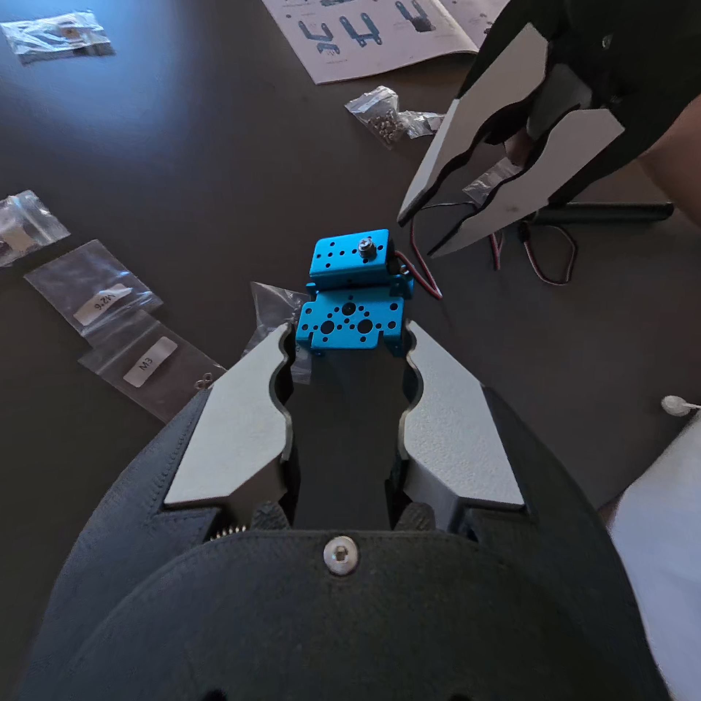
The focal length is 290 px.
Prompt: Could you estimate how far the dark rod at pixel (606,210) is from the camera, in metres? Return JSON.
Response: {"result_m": 0.255}

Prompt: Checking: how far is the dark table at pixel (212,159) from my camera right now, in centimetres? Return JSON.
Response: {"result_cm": 21.5}

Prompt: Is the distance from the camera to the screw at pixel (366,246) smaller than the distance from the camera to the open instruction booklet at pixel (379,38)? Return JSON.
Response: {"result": true}

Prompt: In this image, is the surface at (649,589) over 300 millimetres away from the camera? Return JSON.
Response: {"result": false}

